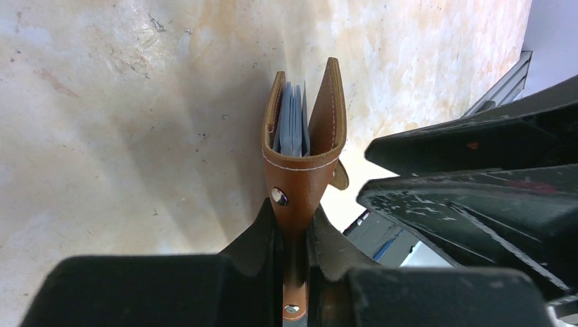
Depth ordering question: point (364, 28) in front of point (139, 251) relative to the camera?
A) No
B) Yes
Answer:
A
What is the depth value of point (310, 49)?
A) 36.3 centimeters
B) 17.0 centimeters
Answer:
B
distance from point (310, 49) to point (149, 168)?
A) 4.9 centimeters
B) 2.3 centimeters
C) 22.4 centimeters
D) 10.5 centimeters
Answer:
D
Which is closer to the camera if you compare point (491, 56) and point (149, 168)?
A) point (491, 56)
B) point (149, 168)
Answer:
B
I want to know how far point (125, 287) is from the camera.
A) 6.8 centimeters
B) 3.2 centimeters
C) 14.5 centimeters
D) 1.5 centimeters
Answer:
B
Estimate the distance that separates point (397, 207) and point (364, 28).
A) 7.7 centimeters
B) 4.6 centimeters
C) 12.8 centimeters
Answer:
C
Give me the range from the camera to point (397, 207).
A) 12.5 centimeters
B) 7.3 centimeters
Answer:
A
